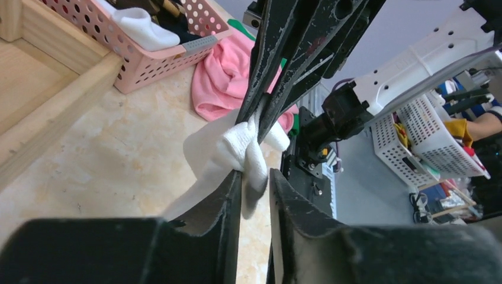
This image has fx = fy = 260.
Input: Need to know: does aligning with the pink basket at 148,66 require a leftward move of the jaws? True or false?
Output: True.
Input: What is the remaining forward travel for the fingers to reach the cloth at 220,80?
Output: About 27.5 centimetres.
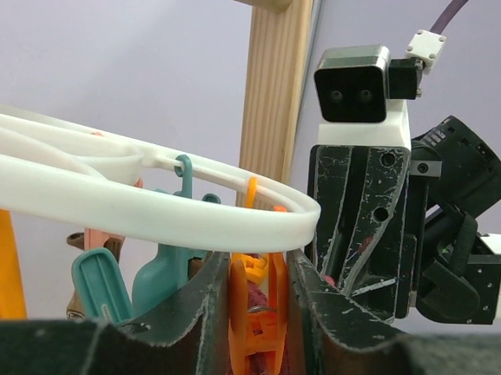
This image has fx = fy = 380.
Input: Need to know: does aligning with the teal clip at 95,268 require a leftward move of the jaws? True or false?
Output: True.
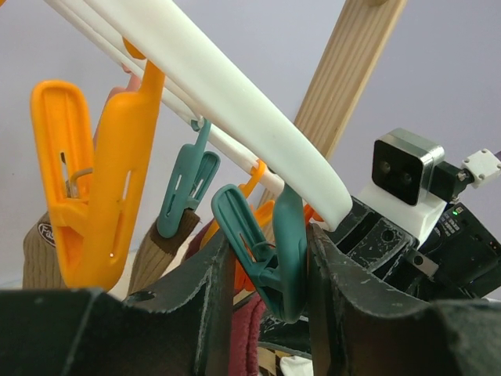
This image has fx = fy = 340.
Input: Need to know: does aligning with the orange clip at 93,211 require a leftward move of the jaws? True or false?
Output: True.
